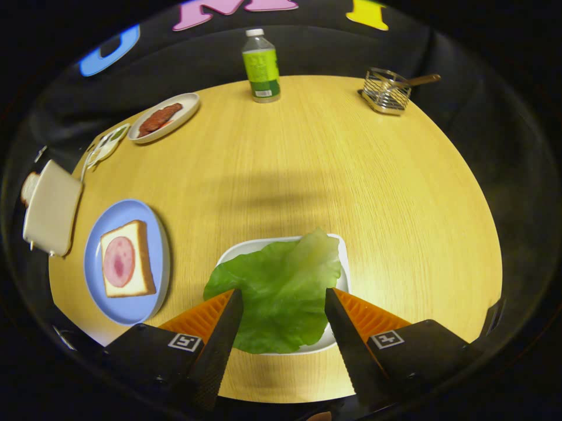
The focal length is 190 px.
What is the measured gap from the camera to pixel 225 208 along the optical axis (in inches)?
9.49

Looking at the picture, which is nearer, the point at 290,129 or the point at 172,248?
the point at 172,248

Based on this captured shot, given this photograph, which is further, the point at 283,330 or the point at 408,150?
the point at 408,150

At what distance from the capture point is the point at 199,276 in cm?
20.3

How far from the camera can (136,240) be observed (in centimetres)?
20.6

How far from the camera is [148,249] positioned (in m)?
0.214

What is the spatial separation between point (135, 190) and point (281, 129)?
0.293 m

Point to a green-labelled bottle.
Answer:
(261, 67)

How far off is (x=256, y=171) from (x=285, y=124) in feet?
0.425

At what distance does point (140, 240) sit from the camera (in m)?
0.208

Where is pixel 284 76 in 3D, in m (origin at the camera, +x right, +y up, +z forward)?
(0.007, 0.461, 0.436)

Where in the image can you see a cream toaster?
(51, 210)

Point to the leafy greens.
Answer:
(280, 292)

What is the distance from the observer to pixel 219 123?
334 millimetres

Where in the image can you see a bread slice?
(29, 187)

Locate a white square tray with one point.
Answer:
[343, 257]

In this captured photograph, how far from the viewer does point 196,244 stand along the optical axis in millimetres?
223

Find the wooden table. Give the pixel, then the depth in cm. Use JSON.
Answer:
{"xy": [373, 175], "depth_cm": 24.2}

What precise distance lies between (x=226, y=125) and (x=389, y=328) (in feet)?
1.314

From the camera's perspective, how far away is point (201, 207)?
24.7 centimetres

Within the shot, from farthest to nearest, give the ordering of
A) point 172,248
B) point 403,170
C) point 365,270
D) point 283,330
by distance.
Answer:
point 403,170
point 172,248
point 365,270
point 283,330

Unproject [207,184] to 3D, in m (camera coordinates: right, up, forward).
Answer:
(-0.106, 0.044, 0.263)

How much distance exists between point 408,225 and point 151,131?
1.768 ft
